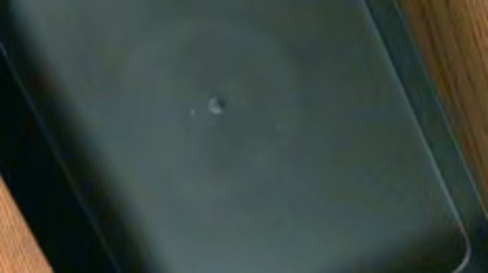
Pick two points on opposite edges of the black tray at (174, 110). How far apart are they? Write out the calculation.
Real size ≈ 19.2 cm
Edges: (10, 185), (397, 9)
Size in the image = √((397 − 10)² + (185 − 9)²) = 425 px
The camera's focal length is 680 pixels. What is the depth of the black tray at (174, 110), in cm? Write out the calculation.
Distance from the camera = focal length × real size / size in the image = 680 × 19.2 / 425 = 30.7 cm
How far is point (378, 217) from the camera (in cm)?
33.2
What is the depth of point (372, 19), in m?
0.313
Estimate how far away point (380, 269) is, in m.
0.337
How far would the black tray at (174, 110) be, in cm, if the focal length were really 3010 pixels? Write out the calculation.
Distance from the camera = focal length × real size / size in the image = 3010 × 19.2 / 425 = 136.0 cm
